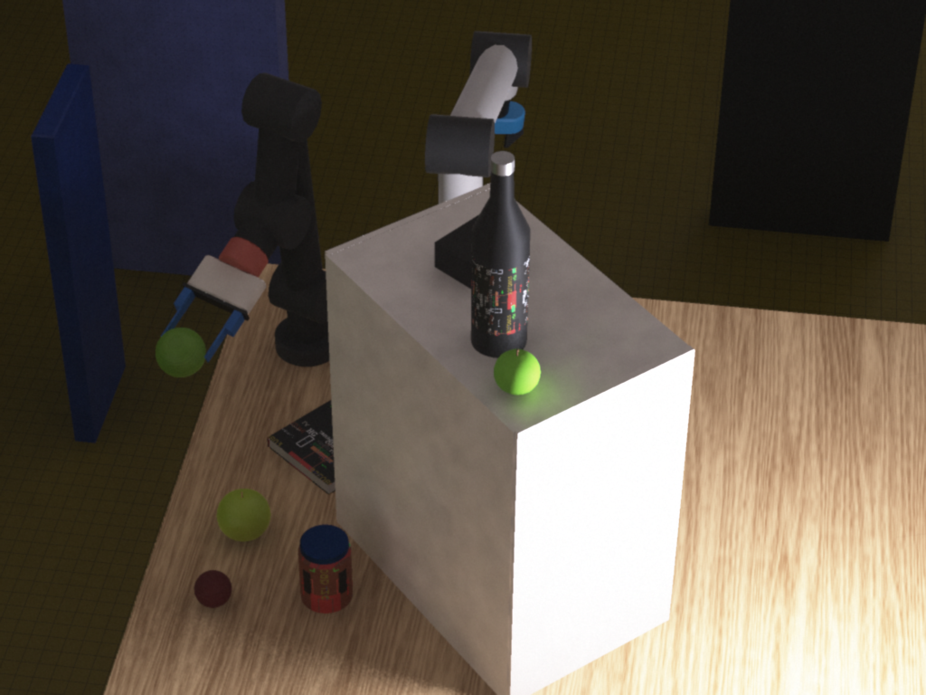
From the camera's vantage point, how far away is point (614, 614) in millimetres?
3264

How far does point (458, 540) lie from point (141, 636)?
0.527m

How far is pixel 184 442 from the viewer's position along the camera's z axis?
4.994 metres

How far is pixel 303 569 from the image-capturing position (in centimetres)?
331.9

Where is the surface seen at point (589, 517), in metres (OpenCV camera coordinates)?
(0.174, 0.234, 3.087)

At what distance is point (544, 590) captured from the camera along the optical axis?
122.90 inches

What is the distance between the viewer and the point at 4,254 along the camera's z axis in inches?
216.87

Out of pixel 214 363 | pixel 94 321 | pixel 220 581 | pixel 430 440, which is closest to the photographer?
pixel 430 440

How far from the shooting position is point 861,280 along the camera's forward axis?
17.885 ft

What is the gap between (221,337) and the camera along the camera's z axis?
3464 mm

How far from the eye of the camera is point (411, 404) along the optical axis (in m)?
3.119

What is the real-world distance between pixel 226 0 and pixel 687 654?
86.29 inches

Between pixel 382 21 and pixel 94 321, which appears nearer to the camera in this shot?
pixel 94 321

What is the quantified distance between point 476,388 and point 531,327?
14.8 cm

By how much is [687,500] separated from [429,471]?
22.64 inches

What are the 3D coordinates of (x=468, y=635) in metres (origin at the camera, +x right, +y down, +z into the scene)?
(0.009, 0.418, 3.252)

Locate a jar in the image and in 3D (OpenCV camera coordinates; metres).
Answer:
[325, 568], at (-0.203, 0.326, 3.298)

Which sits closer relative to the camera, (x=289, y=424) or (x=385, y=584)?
(x=385, y=584)
